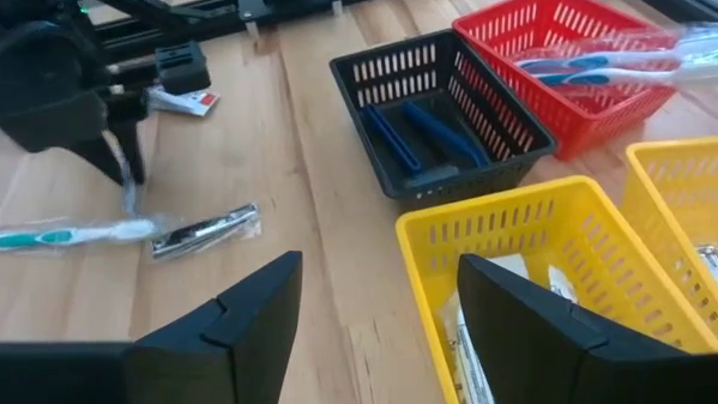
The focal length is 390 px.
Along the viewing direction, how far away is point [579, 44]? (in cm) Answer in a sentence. The estimated depth of point [579, 44] from the camera is 31.3 centimetres.
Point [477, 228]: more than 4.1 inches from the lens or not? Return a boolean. true
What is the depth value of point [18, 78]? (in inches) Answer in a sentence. The estimated depth of point [18, 78] from the camera is 8.0 inches.
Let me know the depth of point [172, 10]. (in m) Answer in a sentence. From where the picture was taken, point [172, 10] is about 0.449 metres away.
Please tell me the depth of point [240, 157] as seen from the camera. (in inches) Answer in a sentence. The distance from the camera to point [240, 157] is 13.4 inches.
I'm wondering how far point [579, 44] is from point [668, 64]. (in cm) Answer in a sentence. The straight-line distance between point [668, 64] and point [579, 44] is 7.7 centimetres.
